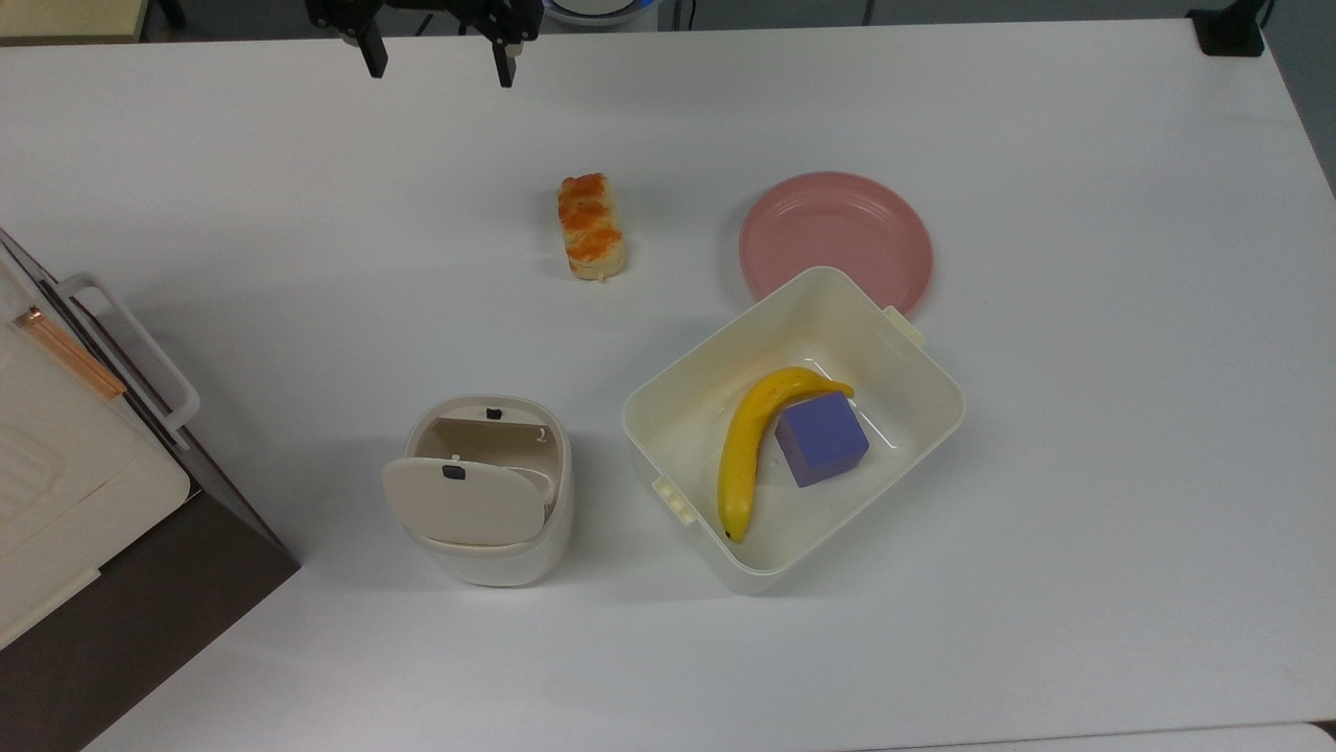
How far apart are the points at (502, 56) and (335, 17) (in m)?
0.111
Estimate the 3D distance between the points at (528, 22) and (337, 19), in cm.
13.1
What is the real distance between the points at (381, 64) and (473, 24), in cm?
9.7
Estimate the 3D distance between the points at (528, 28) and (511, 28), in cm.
1.5
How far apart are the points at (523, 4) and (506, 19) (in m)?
0.029
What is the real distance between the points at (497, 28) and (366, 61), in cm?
10.5
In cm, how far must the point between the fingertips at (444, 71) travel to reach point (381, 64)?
4.4
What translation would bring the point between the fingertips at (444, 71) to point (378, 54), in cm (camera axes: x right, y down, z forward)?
-4.3, -0.9, -0.9
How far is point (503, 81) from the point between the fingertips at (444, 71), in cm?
4.7
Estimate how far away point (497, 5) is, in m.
0.606
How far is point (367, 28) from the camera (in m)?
0.624
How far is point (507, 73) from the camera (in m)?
0.635
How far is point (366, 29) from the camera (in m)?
0.624
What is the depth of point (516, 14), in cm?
58.7
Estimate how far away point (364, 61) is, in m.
0.644
